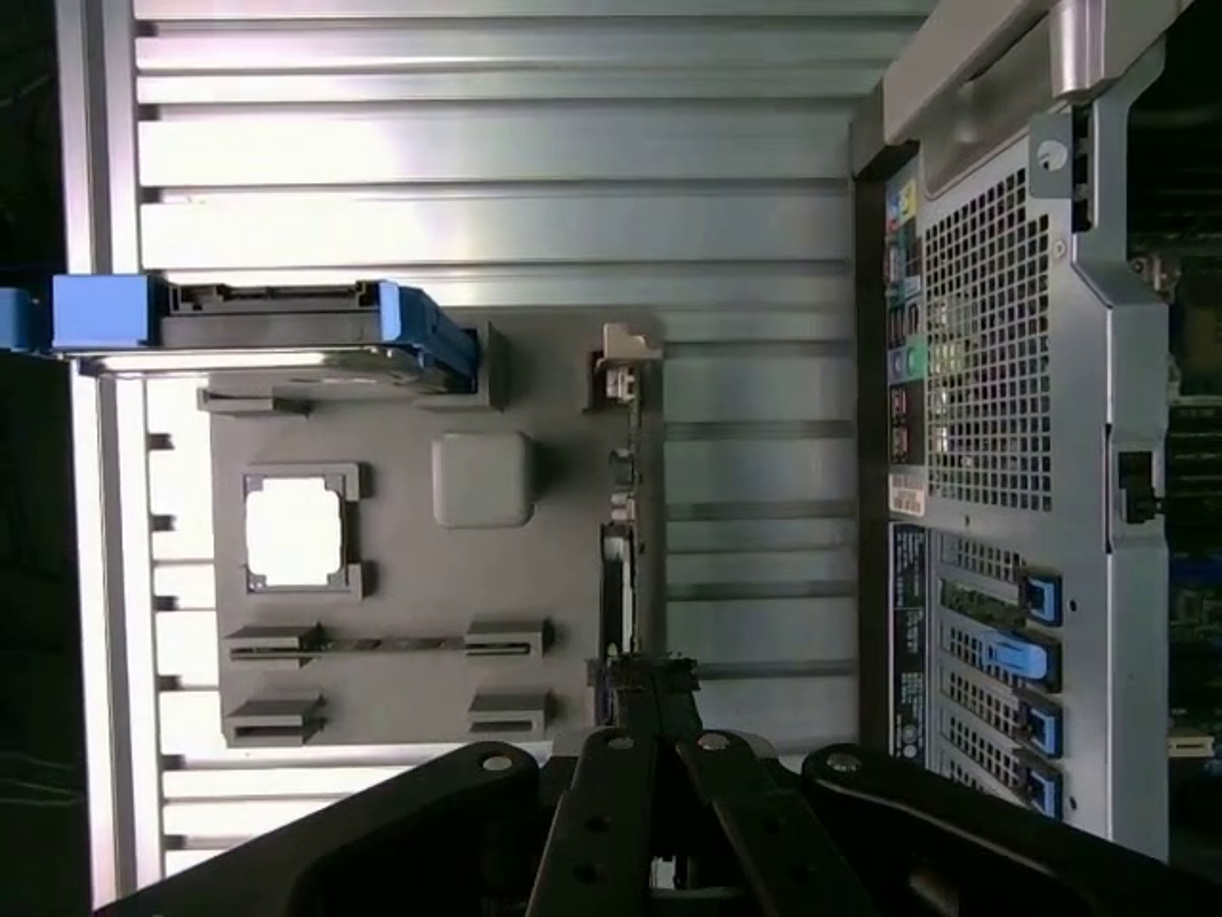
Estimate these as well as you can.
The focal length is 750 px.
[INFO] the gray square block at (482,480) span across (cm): 3.0
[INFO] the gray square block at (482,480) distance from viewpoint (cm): 22.3
